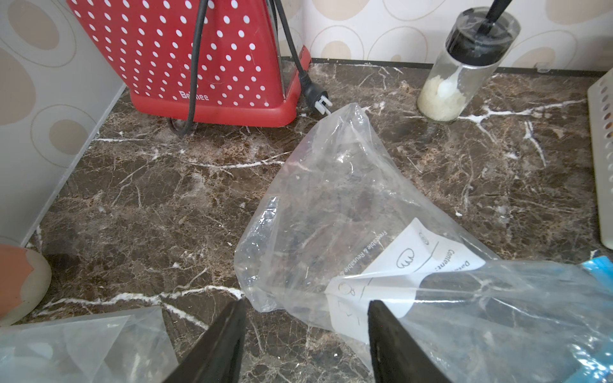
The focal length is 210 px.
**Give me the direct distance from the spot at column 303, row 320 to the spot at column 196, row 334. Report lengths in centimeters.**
12.0cm.

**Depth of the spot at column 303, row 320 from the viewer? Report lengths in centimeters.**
23.1cm.

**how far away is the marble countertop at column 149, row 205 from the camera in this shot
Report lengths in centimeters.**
30.4cm.

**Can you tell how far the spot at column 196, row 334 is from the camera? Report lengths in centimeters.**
23.6cm.

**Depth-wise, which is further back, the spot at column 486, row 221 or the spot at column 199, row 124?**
The spot at column 199, row 124.

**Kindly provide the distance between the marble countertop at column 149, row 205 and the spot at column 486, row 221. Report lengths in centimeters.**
44.3cm.

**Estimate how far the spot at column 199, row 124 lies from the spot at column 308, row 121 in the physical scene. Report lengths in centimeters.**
18.0cm.

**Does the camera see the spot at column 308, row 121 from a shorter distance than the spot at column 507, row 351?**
No.

